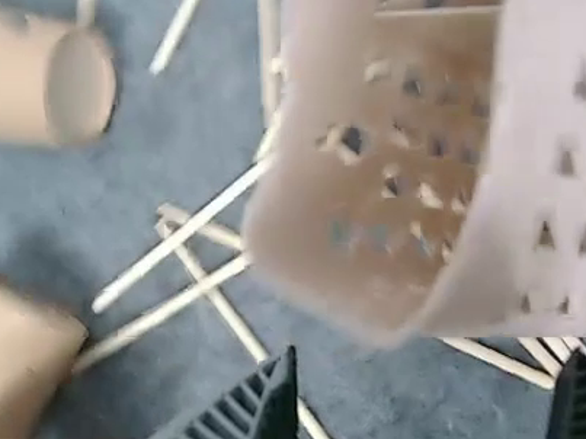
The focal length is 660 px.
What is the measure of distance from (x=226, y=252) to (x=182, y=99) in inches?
3.11

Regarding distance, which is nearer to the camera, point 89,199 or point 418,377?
point 418,377

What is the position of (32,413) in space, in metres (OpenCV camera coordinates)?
(-0.112, 0.084, 0.289)

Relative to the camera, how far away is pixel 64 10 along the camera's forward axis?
35.6 cm

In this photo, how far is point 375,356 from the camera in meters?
0.284

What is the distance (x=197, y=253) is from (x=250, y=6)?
0.122m

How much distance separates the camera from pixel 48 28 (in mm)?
293

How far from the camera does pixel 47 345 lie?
0.926 feet

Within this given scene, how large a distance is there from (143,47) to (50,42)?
6.1cm

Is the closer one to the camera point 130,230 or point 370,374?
point 370,374

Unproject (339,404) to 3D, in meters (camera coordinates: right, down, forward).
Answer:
(0.020, 0.082, 0.284)

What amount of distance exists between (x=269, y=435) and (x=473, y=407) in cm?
18.6

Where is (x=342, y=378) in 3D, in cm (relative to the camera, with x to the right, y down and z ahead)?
(2.2, 7.1, 28.6)

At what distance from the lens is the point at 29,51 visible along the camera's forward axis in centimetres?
28.5

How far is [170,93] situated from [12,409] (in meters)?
0.160

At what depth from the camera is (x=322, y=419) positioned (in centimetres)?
28.5

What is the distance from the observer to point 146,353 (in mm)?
312

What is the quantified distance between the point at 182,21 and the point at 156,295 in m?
0.135

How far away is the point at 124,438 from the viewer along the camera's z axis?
1.009 ft

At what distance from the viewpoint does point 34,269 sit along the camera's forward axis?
335 mm

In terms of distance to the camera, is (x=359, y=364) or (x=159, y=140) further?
(x=159, y=140)
